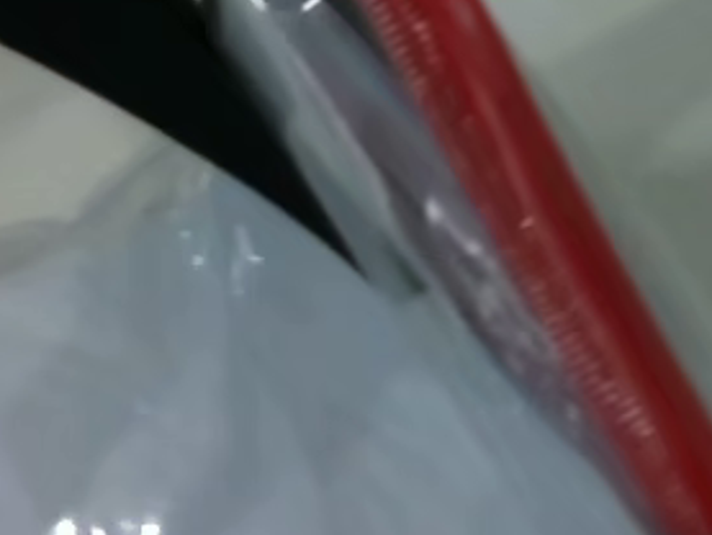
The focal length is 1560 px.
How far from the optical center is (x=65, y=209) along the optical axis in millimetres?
320

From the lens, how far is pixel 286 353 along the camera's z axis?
11.35 inches

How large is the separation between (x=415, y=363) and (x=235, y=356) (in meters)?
0.035

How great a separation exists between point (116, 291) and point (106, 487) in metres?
0.040

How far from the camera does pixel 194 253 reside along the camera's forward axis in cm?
30.5

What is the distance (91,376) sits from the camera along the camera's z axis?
0.299 m

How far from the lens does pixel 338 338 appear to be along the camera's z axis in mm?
286

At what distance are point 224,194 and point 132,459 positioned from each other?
56 mm

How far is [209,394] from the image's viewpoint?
0.289 metres

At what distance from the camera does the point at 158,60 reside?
0.518 ft

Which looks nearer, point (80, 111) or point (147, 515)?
point (147, 515)

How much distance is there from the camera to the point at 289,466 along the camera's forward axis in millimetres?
277

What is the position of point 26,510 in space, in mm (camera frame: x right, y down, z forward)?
(-59, 44, 289)

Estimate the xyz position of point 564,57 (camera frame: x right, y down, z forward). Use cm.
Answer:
(4.0, -4.1, 30.0)

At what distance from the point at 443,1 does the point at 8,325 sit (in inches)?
7.88
